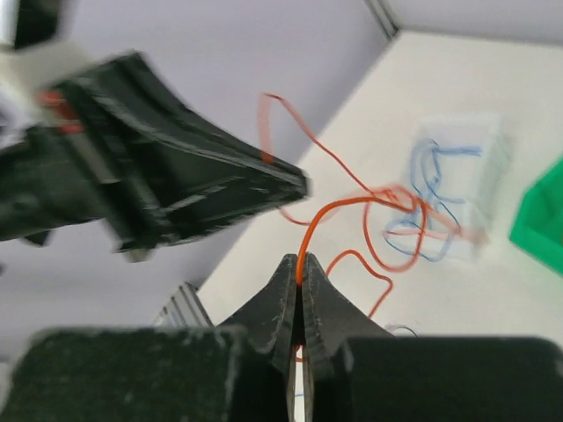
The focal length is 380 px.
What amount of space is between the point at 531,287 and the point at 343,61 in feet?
1.891

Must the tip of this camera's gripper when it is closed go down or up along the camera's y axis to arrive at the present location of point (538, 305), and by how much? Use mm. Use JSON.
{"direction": "down", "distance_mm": 86}

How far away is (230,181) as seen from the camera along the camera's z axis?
0.208 metres

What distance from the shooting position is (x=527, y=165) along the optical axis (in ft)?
1.576

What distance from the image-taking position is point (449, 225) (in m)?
0.511

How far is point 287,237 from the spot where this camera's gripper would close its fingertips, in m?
0.560

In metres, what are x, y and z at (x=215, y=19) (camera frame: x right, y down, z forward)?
(-0.110, -0.322, 0.646)

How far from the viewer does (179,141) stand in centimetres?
19.4

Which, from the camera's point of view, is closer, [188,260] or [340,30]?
[340,30]

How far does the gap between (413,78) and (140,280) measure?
0.669 m

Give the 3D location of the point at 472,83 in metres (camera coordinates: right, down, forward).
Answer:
(0.311, -0.208, 0.598)

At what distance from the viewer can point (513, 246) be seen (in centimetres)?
44.7

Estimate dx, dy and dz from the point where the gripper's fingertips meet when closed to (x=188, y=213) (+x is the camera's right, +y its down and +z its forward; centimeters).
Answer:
(-6.0, -1.8, 7.0)

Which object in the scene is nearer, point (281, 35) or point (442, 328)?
point (442, 328)

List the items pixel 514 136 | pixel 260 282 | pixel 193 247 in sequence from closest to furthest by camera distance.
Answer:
pixel 514 136 → pixel 260 282 → pixel 193 247

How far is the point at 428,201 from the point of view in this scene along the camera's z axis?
0.544 m

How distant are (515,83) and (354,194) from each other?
0.971 ft

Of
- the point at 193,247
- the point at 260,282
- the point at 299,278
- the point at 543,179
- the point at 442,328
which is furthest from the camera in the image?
the point at 193,247

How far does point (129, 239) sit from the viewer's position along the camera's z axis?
8.14 inches

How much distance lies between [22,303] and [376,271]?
631 mm

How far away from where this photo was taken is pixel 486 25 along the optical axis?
0.615 meters

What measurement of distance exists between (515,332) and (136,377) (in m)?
0.480

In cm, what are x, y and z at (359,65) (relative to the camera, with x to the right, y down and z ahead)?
(17.0, -31.7, 81.8)

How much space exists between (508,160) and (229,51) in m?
0.490

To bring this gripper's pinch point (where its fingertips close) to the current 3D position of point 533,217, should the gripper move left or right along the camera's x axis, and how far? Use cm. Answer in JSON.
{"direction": "right", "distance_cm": 27.2}

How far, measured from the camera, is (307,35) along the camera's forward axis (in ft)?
2.411
